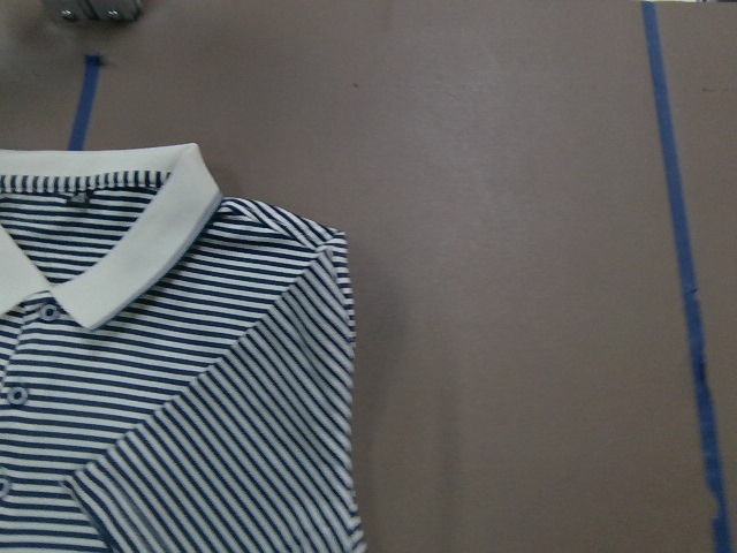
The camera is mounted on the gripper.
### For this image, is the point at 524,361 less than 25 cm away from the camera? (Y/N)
N

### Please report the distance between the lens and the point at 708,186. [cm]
35.4

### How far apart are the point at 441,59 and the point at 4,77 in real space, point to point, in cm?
30.9

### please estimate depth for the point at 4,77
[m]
0.373

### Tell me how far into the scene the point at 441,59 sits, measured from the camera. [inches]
15.0

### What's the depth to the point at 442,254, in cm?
33.8

